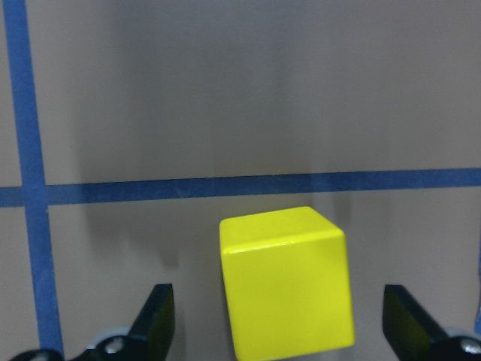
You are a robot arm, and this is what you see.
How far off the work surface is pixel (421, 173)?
0.0 centimetres.

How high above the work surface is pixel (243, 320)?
4.8 centimetres.

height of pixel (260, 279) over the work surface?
4.8 centimetres.

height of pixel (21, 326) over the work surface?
0.0 centimetres.

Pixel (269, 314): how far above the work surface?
4.9 centimetres.

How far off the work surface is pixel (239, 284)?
4.8 centimetres.

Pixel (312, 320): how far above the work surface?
4.9 centimetres.

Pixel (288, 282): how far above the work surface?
4.9 centimetres.

